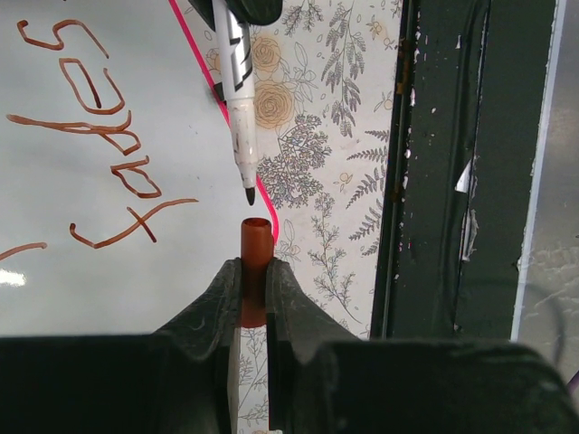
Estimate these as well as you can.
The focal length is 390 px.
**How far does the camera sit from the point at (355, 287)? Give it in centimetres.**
36.8

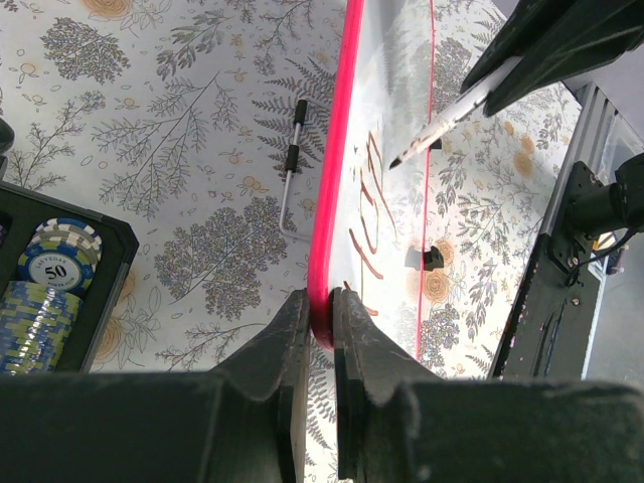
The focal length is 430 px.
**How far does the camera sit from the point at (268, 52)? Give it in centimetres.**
44.4

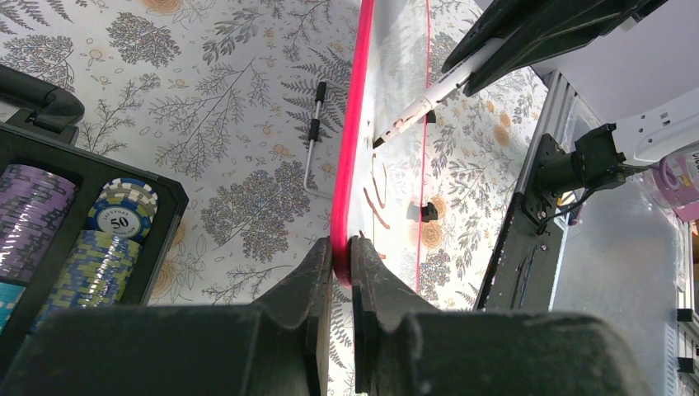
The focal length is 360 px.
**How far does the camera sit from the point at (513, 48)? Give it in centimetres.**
16.2

